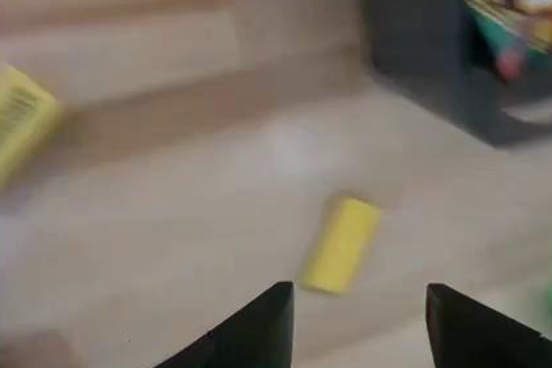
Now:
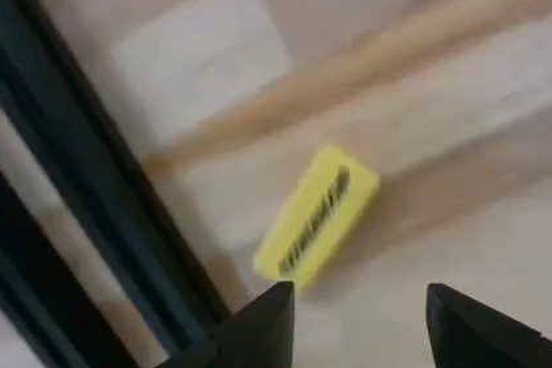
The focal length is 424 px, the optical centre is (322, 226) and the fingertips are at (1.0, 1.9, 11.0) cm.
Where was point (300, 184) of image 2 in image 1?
out of view
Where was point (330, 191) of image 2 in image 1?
[10, 109]
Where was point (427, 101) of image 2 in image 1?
[105, 49]
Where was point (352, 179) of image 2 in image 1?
[37, 102]
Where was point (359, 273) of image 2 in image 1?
[36, 188]
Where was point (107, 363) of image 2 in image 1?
out of view
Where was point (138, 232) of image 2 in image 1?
out of view
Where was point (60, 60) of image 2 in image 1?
out of view
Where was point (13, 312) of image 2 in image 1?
out of view
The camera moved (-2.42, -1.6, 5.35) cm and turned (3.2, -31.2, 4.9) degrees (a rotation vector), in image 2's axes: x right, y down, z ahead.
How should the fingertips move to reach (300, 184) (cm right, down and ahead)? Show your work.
Same point in image 1: out of view, so can't triangulate
Depth: about 14.7 cm
Right of the camera = (x - centre x) * depth / focal length = (300 - 322) * 14.7 / 424 = -0.8 cm
Down from the camera = (y - centre y) * depth / focal length = (184 - 226) * 14.7 / 424 = -1.5 cm
Offset = (right, down, depth) - fingertips = (-0.8, -1.5, 14.7) - (1.0, 1.9, 11.0) = (-1.8, -3.4, 3.7) cm
Would closing now pinch that exact spot? no
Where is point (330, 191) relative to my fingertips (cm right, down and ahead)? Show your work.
Same point in image 1: (10, 109)
Lens distortion: too large to triangulate
Depth: about 14.3 cm
Right of the camera = (x - centre x) * depth / focal length = (330 - 322) * 14.3 / 424 = 0.3 cm
Down from the camera = (y - centre y) * depth / focal length = (191 - 226) * 14.3 / 424 = -1.2 cm
Offset = (right, down, depth) - fingertips = (0.3, -1.2, 14.3) - (1.0, 1.9, 11.0) = (-0.7, -3.1, 3.3) cm
Would closing now pinch that exact spot? no
